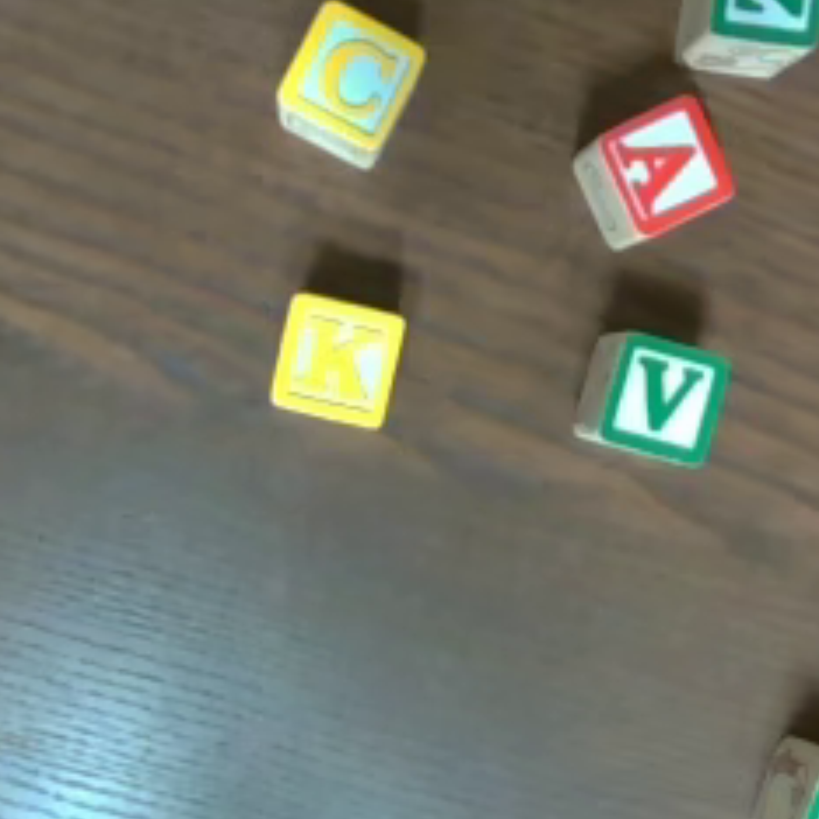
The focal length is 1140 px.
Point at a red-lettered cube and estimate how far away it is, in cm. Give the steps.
Pixel: (649, 169)
Edges: (592, 205), (717, 142)
Size in pixels = sqrt((717 - 592)**2 + (205 - 142)**2) = 140 px
Physical size ~ 3.6 cm
Distance = focal length * physical size / size in pixels = 1140 * 3.6 / 140 = 29.3 cm
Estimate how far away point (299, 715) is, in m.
0.33
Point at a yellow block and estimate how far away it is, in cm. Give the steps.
Pixel: (341, 334)
Edges: (324, 419), (350, 306)
Size in pixels = sqrt((350 - 324)**2 + (419 - 306)**2) = 116 px
Physical size ~ 3.0 cm
Distance = focal length * physical size / size in pixels = 1140 * 3.0 / 116 = 29.5 cm
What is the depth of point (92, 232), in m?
0.32
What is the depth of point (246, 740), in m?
0.33
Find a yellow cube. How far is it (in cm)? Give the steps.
Pixel: (355, 71)
Edges: (319, 144), (378, 25)
Size in pixels = sqrt((378 - 319)**2 + (144 - 25)**2) = 133 px
Physical size ~ 3.3 cm
Distance = focal length * physical size / size in pixels = 1140 * 3.3 / 133 = 28.3 cm
